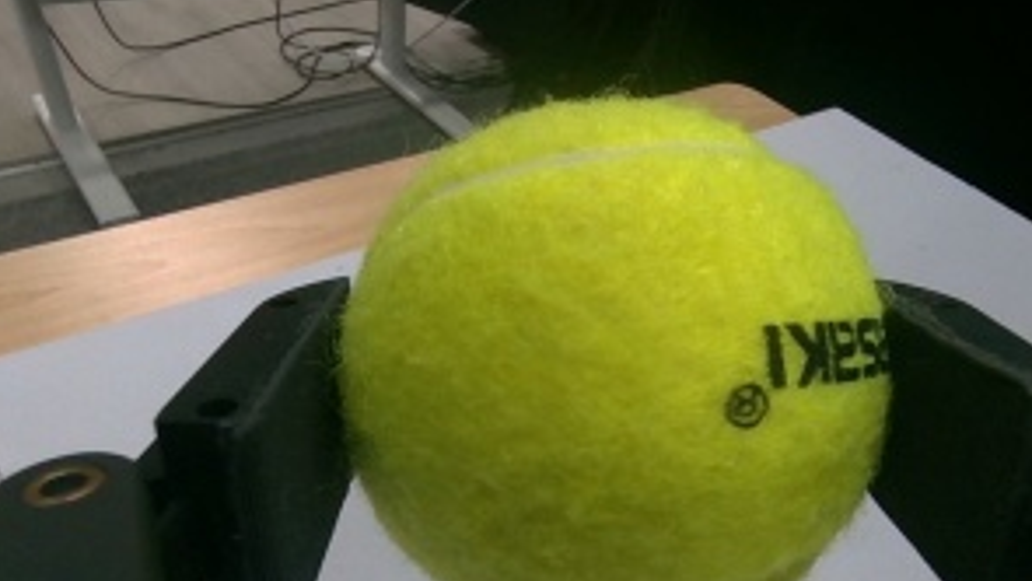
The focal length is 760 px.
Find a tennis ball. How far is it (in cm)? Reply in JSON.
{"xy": [613, 383], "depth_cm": 7.9}
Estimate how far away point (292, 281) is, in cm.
36.7
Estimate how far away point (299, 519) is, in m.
0.086
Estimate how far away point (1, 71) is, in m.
1.729
